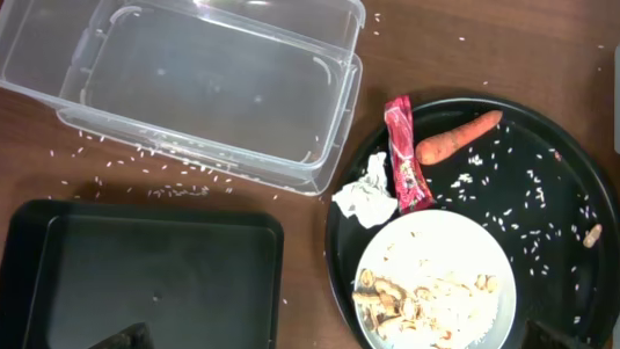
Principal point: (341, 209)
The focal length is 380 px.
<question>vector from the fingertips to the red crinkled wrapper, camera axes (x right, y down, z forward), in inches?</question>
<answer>(3.4, -2.1, 13.5)</answer>
